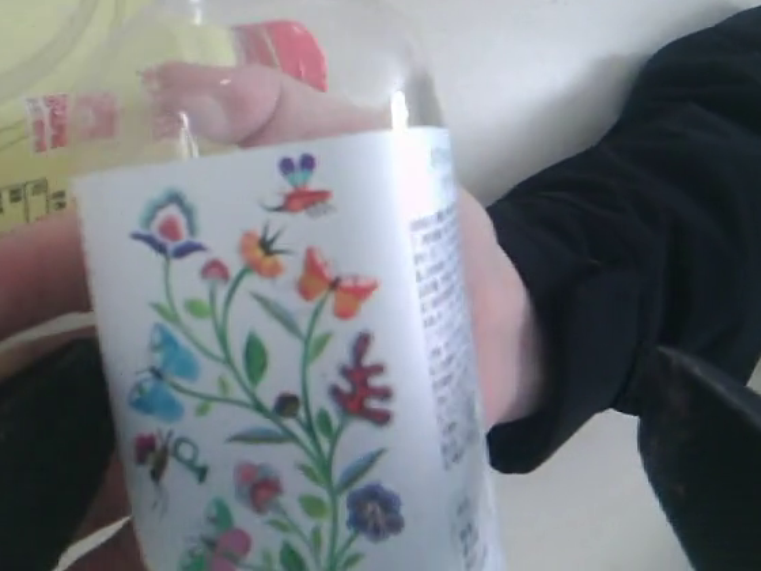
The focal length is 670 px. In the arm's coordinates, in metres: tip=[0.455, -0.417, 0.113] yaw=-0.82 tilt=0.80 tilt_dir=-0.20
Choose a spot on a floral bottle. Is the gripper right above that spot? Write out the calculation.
Floral bottle: at (290, 354)
Spot straight below the gripper: (125, 332)
Error right in the picture ≈ -0.029 m, ignoring height (the point only appears right of the landing spot because of the viewpoint)
Error up in the picture ≈ 0.011 m, ignoring height (the point only appears below the landing spot because of the viewpoint)
Picture right, in the arm's axes = (cos(yaw), sin(yaw)) = (cos(-0.82), sin(-0.82)) = (0.682, -0.731)
Picture up, in the arm's axes = (-sin(yaw), cos(yaw)) = (0.731, 0.682)
Move = error right · picture right + error up · picture up = -0.029 · (0.682, -0.731) + 0.011 · (0.731, 0.682) = (-0.012, 0.029) m
Target = tip + move = (0.455, -0.417) + (-0.012, 0.029) = (0.443, -0.388) m
Length of the move = √((-0.012)² + 0.029²) = 0.031 m
Lined up (within 0.02 m)? 0.031 ≥ 0.02, so no
